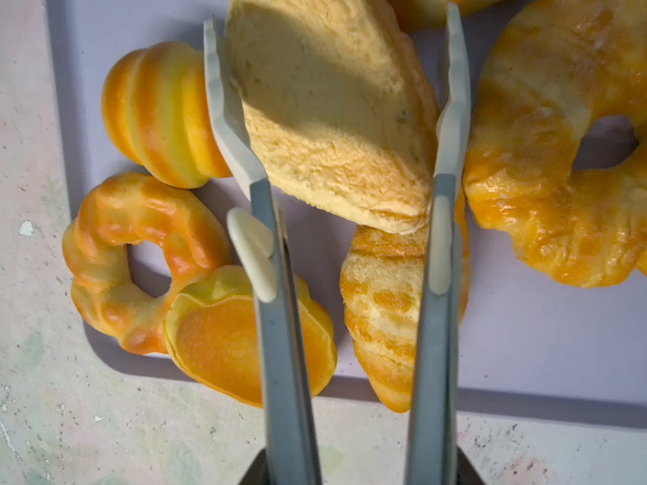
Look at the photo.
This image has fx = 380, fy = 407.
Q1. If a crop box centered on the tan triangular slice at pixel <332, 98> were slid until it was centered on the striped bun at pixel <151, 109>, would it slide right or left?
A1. left

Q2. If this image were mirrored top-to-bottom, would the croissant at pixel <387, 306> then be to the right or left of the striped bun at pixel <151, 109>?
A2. right

